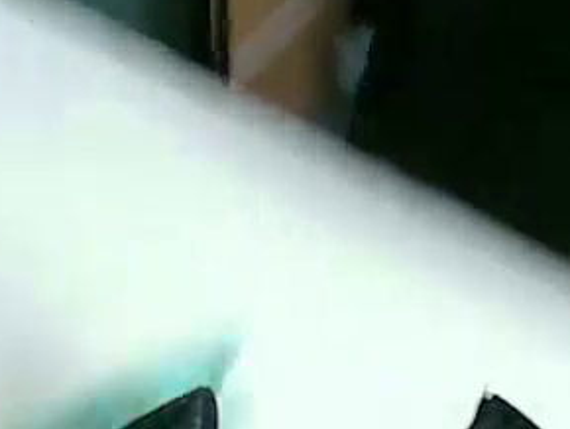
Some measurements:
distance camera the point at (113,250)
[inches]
17.5in

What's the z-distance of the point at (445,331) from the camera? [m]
0.446m

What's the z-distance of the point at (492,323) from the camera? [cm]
45.4cm

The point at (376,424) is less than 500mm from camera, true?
yes

